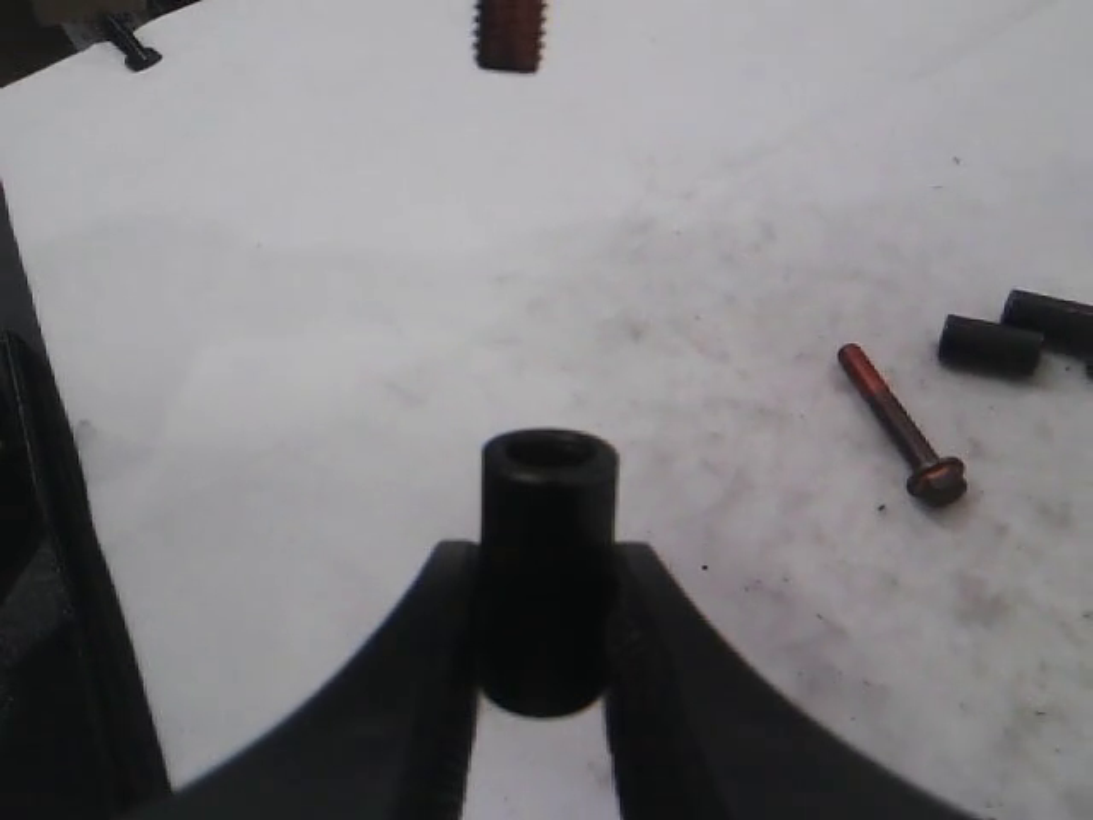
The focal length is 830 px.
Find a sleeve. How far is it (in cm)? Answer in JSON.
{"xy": [547, 496], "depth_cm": 10.5}
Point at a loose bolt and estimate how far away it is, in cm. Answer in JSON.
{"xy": [904, 429], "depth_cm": 31.1}
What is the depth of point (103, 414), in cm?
38.9
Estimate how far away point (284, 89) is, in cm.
53.2
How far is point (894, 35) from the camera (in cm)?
47.1
